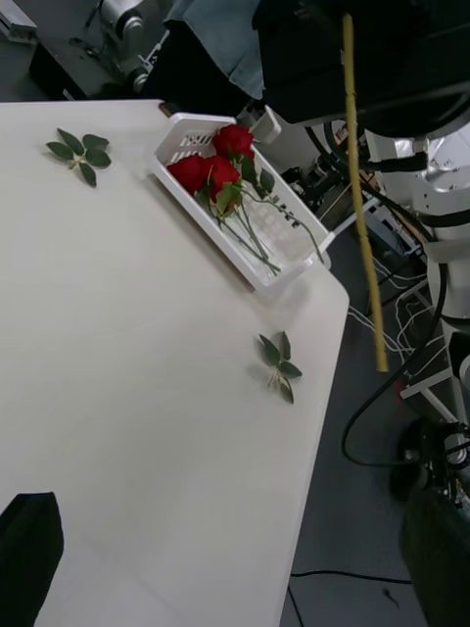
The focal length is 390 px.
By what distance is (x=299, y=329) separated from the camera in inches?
30.81

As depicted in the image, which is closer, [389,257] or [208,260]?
[208,260]

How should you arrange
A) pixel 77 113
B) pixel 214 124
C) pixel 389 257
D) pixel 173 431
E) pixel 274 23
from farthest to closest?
pixel 389 257 → pixel 214 124 → pixel 77 113 → pixel 173 431 → pixel 274 23

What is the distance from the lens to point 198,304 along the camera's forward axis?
2.032 ft

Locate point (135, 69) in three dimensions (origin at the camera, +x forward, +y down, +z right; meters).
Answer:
(2.045, -1.317, -0.523)

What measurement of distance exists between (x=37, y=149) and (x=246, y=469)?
55.6 centimetres

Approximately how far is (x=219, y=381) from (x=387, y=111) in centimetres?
43.1

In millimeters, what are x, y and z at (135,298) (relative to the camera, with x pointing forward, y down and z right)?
(538, -21, -136)

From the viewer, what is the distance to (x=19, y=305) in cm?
41.9

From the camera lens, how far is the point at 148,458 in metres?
0.417

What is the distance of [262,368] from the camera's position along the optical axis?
635mm

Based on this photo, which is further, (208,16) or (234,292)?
(208,16)

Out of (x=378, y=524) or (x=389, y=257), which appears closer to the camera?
(x=378, y=524)

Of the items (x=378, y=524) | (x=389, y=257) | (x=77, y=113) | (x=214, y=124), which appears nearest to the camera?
(x=77, y=113)

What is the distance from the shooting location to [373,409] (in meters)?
2.367

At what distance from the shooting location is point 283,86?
0.186m

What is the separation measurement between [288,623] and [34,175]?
5.006ft

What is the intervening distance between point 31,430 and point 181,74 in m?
1.216

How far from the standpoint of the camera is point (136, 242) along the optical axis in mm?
606

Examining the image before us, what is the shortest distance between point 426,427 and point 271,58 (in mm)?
2531

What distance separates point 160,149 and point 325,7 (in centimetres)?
60.3

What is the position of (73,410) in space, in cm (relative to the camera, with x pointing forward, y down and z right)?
(39.3, 10.0, -16.3)

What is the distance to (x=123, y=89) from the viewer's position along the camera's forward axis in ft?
7.170
